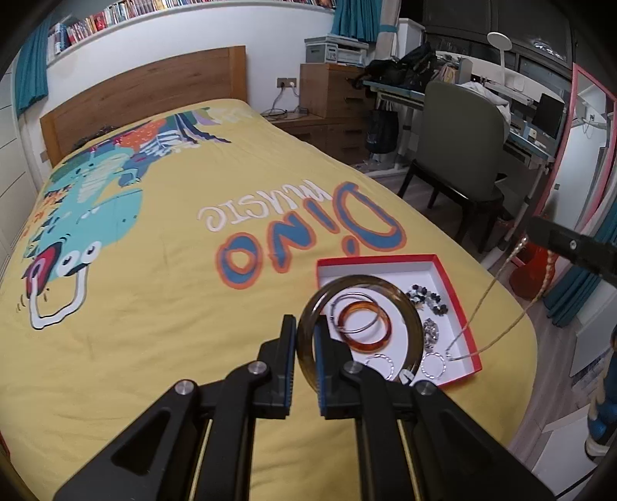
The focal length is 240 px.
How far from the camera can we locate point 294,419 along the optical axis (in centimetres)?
22.3

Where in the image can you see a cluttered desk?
(501, 89)

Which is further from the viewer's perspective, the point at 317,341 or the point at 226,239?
the point at 226,239

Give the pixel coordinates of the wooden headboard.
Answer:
(147, 89)

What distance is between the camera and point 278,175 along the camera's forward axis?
1.970 ft

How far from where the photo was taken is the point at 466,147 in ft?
2.26

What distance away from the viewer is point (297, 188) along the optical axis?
0.54 metres

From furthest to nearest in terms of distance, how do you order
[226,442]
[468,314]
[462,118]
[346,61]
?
[346,61] → [462,118] → [468,314] → [226,442]

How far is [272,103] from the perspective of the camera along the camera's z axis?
156.1 cm

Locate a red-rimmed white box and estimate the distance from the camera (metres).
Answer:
(437, 266), 0.348 metres

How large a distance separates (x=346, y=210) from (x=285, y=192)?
14.8cm

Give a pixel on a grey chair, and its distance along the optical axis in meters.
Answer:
[459, 143], 0.706 meters

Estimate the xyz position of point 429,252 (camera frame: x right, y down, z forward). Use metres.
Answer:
(0.237, -0.015, 0.412)

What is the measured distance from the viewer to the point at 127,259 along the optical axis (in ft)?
1.20

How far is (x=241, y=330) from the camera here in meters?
0.29

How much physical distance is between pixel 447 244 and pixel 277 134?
81.1 centimetres

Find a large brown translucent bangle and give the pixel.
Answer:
(413, 312)

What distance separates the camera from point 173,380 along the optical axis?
237mm

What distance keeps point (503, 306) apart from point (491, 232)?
3.553 ft

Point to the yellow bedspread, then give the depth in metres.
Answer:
[162, 270], 0.353 metres

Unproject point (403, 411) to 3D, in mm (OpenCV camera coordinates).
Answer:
(32, 49, 61)

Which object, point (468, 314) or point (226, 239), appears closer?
point (468, 314)

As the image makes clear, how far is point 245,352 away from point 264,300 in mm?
81
